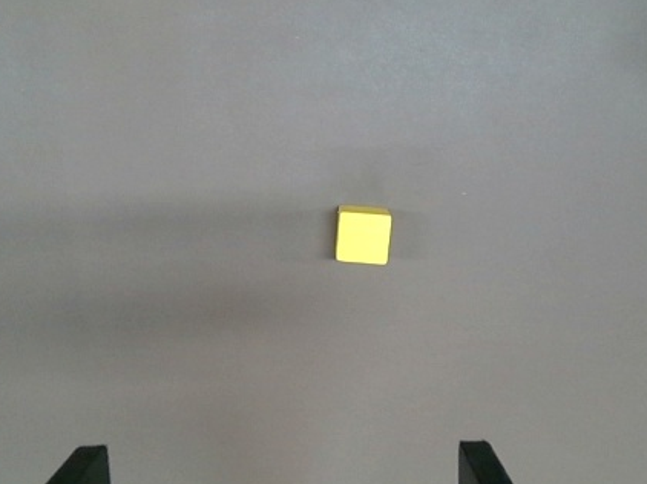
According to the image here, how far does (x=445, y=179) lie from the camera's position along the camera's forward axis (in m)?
0.608

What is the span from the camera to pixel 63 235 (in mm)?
622

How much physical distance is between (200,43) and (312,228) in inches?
8.49

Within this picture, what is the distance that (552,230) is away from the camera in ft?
2.025

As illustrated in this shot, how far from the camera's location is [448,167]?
605mm

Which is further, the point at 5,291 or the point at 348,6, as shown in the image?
the point at 5,291

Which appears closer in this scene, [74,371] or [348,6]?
[348,6]

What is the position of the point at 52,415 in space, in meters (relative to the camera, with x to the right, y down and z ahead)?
(-0.305, 0.196, 0.666)

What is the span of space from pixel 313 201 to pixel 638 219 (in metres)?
0.339

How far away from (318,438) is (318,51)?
41.9 cm

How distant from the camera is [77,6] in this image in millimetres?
573

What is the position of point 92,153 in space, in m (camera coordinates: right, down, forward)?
(-0.236, -0.090, 0.604)

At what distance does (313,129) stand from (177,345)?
0.276 meters

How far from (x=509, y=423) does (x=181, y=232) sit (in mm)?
419

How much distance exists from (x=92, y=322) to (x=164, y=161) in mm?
195

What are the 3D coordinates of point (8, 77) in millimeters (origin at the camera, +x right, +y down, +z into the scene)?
(-315, -165, 587)

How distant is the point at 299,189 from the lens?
61.1 cm

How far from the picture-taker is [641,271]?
626mm

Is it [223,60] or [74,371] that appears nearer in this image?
[223,60]

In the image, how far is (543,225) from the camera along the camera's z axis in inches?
24.27

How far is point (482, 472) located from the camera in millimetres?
131
